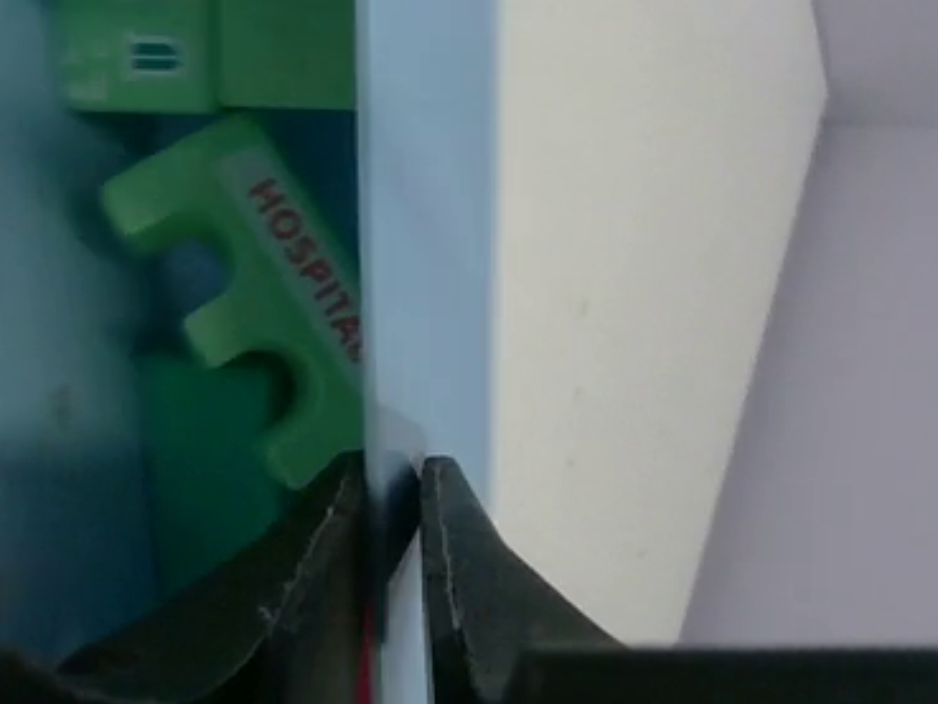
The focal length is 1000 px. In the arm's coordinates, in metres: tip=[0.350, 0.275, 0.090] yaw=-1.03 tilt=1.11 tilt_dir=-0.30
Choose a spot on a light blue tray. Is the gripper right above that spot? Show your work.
Light blue tray: at (435, 130)
Going straight down, the gripper lands at: (117, 409)
Error right in the picture ≈ 0.006 m
Error up in the picture ≈ 0.050 m
Picture right, in the arm's axes = (cos(yaw), sin(yaw)) = (cos(-1.03), sin(-1.03)) = (0.515, -0.857)
Picture up, in the arm's axes = (-sin(yaw), cos(yaw)) = (0.857, 0.515)
Move = error right × picture right + error up × picture up = 0.006 × (0.515, -0.857) + 0.050 × (0.857, 0.515) = (0.046, 0.021) m
New position = tip + move = (0.350, 0.275) + (0.046, 0.021) = (0.396, 0.296) m
Distance to move = √(0.046² + 0.021²) = 0.051 m
Lined up (within 0.02 m)? 0.051 ≥ 0.02, so no
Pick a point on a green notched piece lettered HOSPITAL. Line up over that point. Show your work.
Green notched piece lettered HOSPITAL: at (263, 296)
Going straight down, the gripper lands at: (117, 409)
Error right in the picture ≈ 0.003 m
Error up in the picture ≈ 0.024 m
Picture right, in the arm's axes = (cos(yaw), sin(yaw)) = (cos(-1.03), sin(-1.03)) = (0.515, -0.857)
Picture up, in the arm's axes = (-sin(yaw), cos(yaw)) = (0.857, 0.515)
Move = error right × picture right + error up × picture up = 0.003 × (0.515, -0.857) + 0.024 × (0.857, 0.515) = (0.022, 0.010) m
New position = tip + move = (0.350, 0.275) + (0.022, 0.010) = (0.372, 0.285) m
Distance to move = √(0.022² + 0.010²) = 0.024 m
Lined up to begin with (within 0.02 m)? 0.024 ≥ 0.02, so no
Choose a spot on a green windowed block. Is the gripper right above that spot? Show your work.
Green windowed block: at (135, 8)
Going straight down, the gripper lands at: (117, 409)
Error right in the picture ≈ -0.005 m
Error up in the picture ≈ 0.069 m
Picture right, in the arm's axes = (cos(yaw), sin(yaw)) = (cos(-1.03), sin(-1.03)) = (0.515, -0.857)
Picture up, in the arm's axes = (-sin(yaw), cos(yaw)) = (0.857, 0.515)
Move = error right × picture right + error up × picture up = -0.005 × (0.515, -0.857) + 0.069 × (0.857, 0.515) = (0.057, 0.040) m
New position = tip + move = (0.350, 0.275) + (0.057, 0.040) = (0.407, 0.315) m
Distance to move = √(0.057² + 0.040²) = 0.070 m
Lined up (within 0.02 m)? 0.070 ≥ 0.02, so no
